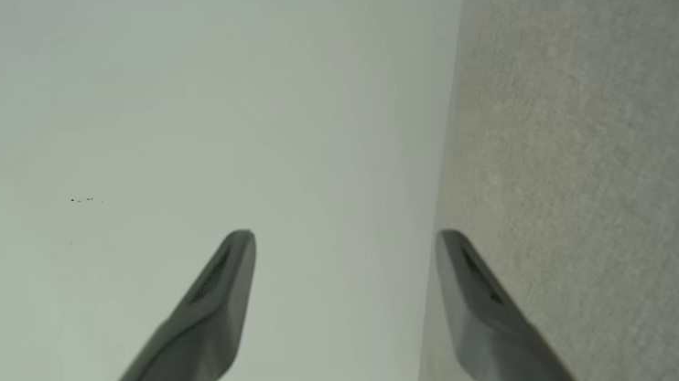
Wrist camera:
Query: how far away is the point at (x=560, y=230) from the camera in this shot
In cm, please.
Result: 21.1 centimetres
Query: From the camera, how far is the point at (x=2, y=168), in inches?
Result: 26.0 inches
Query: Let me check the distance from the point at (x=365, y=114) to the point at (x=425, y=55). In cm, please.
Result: 11.3 centimetres
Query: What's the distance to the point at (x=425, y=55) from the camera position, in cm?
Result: 60.1 centimetres
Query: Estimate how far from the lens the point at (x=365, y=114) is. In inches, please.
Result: 25.3 inches
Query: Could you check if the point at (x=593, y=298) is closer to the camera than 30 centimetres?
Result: yep
